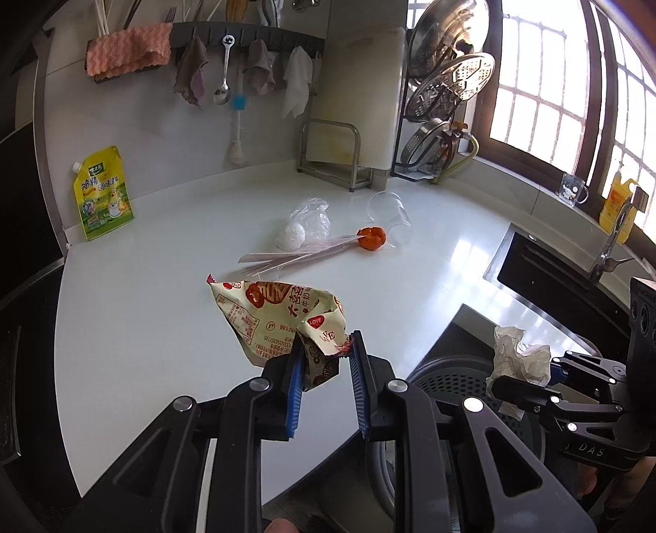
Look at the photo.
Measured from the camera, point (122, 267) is 0.296 m away.
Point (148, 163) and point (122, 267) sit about 0.268 m from each other.
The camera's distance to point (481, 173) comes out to 0.683 m.
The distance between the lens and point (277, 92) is 0.524 m.
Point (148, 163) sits 0.408 m from the camera.
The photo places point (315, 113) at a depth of 0.603 m.
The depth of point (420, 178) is 0.610 m.
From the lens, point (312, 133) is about 0.626 m away.
